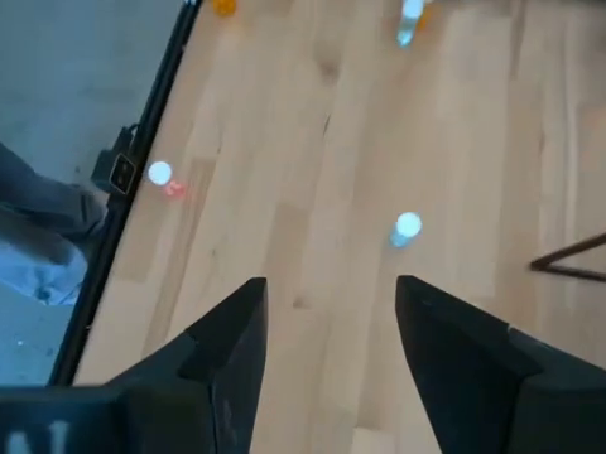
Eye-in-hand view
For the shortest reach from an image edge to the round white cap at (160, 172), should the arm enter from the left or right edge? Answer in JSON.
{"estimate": "left"}
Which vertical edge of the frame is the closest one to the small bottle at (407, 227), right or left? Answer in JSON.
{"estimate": "right"}
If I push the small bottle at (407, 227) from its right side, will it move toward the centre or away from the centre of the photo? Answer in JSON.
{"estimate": "toward the centre"}
